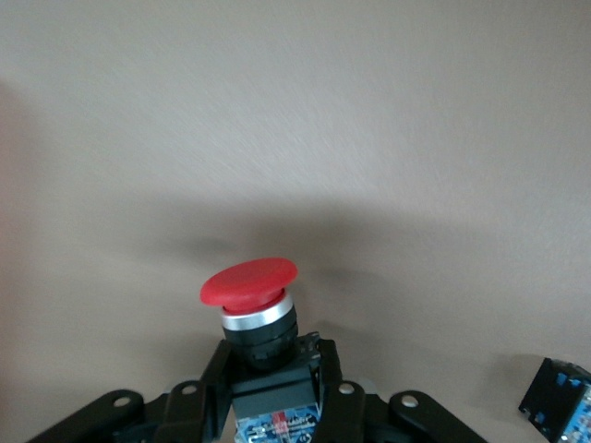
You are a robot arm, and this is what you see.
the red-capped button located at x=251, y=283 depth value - 13 cm
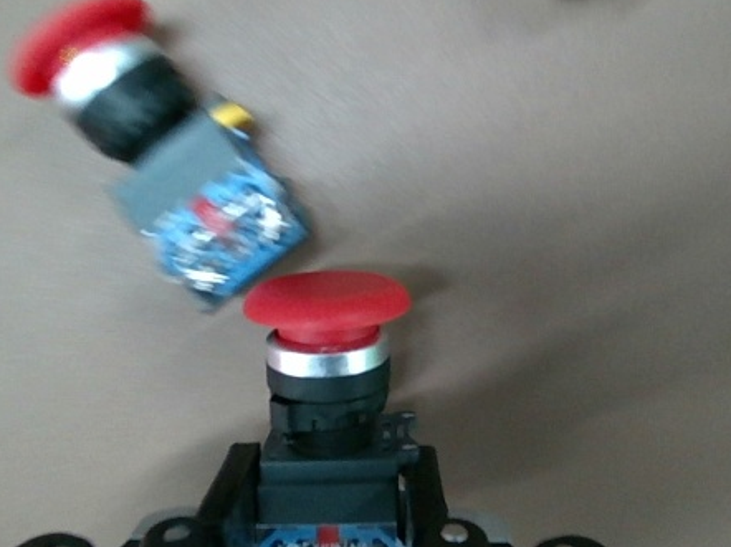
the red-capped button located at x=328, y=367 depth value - 14 cm
